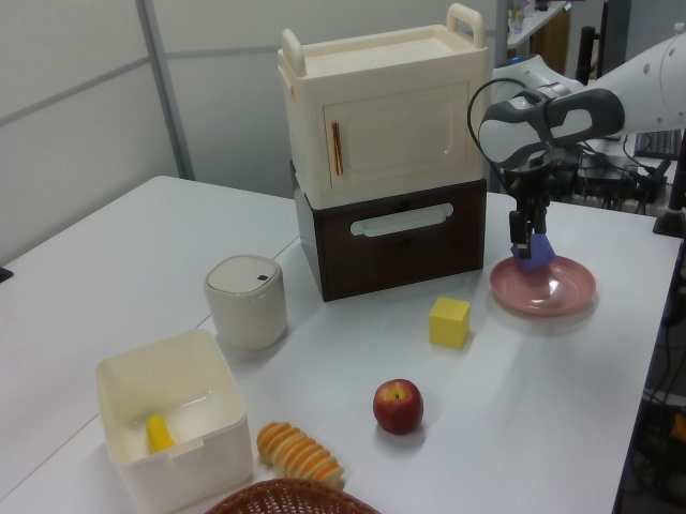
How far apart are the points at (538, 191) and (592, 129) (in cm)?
30.3
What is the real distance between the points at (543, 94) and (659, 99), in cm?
22.9
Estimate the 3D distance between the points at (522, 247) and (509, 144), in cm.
27.5
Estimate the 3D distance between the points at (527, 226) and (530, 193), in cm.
6.2
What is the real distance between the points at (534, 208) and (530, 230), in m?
0.040
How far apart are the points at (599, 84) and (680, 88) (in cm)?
10.6
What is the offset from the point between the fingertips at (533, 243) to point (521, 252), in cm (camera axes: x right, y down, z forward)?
-3.4, 1.6, -4.5
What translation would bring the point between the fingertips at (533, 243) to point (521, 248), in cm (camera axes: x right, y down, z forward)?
-3.5, 1.1, -4.9
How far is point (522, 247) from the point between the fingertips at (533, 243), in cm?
6.2
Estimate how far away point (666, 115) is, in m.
0.766
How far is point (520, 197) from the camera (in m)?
1.134
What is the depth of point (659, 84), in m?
0.747
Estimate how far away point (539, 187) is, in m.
1.122
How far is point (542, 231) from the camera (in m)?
1.242
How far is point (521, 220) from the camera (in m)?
1.120
